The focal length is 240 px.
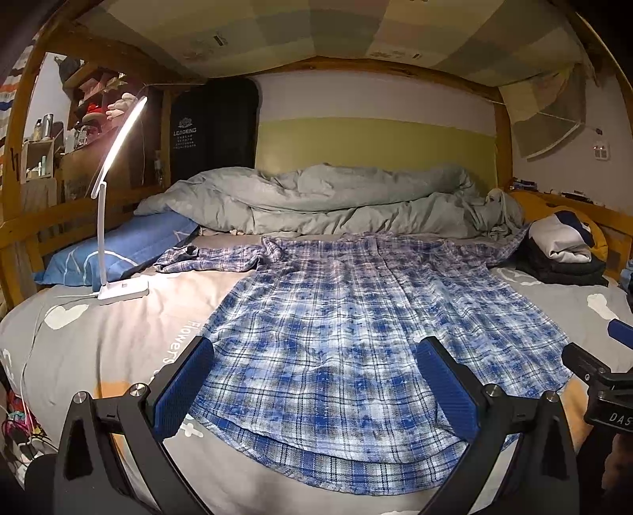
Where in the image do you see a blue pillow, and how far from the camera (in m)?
[119,250], 0.486 m

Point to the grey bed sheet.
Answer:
(103, 341)

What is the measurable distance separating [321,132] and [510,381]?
1.261m

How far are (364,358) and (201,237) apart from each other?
891 mm

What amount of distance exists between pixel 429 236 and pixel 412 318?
1.955 feet

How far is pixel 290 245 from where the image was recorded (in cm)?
73.1

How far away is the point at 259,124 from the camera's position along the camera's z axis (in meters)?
1.116

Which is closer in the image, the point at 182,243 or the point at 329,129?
the point at 182,243

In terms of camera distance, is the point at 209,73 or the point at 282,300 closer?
the point at 282,300

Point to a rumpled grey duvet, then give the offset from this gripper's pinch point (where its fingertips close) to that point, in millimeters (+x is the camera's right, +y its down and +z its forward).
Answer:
[328,202], offset (50, -268, 733)

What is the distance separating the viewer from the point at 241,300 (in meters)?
0.408

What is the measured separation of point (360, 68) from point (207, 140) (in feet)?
2.974

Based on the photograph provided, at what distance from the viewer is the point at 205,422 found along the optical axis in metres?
0.185

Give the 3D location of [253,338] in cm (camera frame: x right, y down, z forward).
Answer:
(-8.4, 9.8, 31.6)

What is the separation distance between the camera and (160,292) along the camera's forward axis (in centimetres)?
44.0

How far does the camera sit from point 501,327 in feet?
0.967

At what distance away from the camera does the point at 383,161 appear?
3.786 ft

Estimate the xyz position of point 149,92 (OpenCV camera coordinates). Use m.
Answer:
(-0.953, -1.004, 0.876)

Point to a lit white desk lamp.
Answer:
(101,227)

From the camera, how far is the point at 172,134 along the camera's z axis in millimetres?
1048

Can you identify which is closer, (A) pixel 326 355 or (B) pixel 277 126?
(A) pixel 326 355
